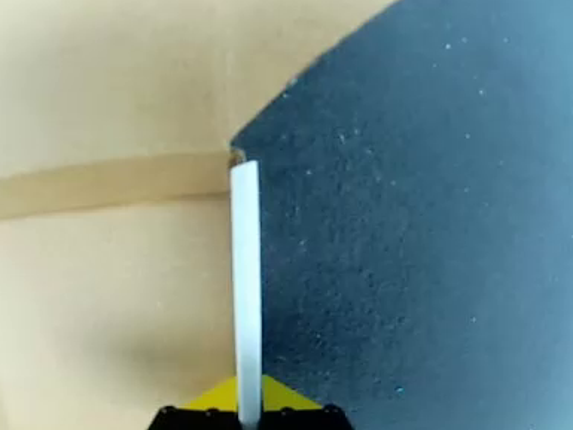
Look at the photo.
Point (103, 281) or point (441, 26), farther from camera?
Answer:
point (441, 26)
I want to know how far point (457, 403) is from the camera. Don't use digits.
Answer:
one hundred seventeen millimetres
Roughly how far is point (457, 403) from point (3, 424) in the actual scene? Don't use digits.
Answer:
two hundred thirty-five millimetres
Work out how far point (3, 424) is from the camera's viewpoint. Don't use digits.
Answer:
eighty-one millimetres
What's the camera depth reading for point (359, 273)? Don't use digits.
Answer:
one hundred ten millimetres
What depth would a depth sensor at the camera report for point (471, 298)? Don't use digits.
Answer:
one hundred eighteen millimetres
What's the range from the camera to point (225, 299)? Don't use digits.
Answer:
one hundred two millimetres
